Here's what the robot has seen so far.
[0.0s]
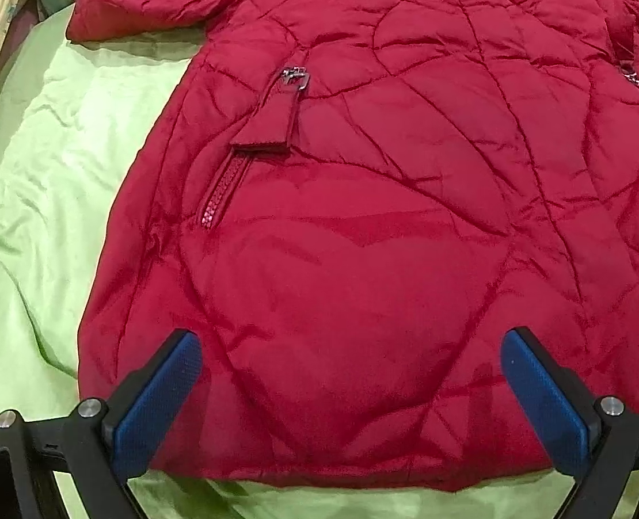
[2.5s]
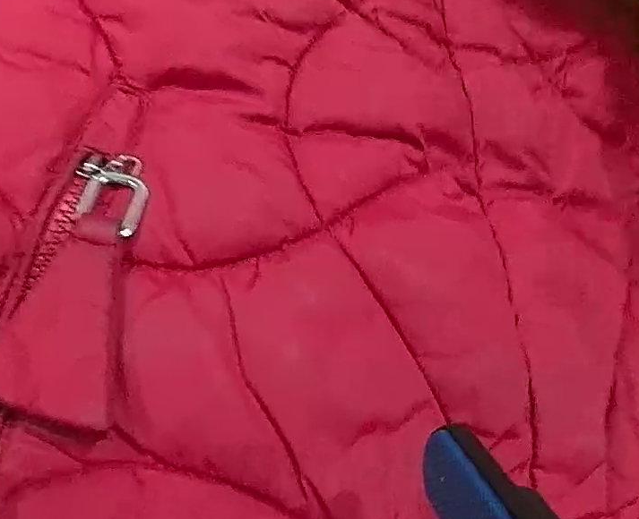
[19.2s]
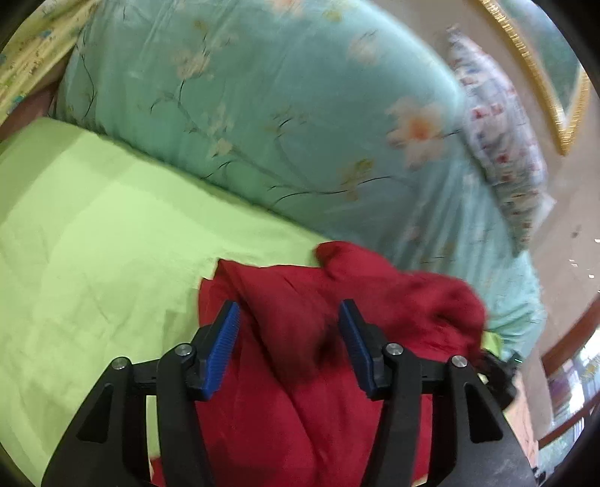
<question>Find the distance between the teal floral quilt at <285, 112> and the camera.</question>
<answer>24.5 centimetres.</answer>
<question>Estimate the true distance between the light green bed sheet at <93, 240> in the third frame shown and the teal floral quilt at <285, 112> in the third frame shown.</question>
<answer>26.0 centimetres.</answer>
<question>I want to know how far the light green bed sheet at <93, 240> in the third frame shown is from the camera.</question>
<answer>17.8 centimetres.</answer>
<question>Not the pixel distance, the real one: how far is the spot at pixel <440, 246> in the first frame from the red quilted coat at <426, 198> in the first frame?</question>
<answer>3.5 centimetres.</answer>
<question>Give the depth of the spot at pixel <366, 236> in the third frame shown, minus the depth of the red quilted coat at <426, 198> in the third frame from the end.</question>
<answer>20.4 centimetres.</answer>
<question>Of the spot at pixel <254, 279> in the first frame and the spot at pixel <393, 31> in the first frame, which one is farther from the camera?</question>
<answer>The spot at pixel <393, 31> in the first frame.</answer>
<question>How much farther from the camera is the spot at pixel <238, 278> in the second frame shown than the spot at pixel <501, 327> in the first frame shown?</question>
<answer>2.2 centimetres.</answer>
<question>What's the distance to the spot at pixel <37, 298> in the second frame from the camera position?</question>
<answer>12.0 centimetres.</answer>
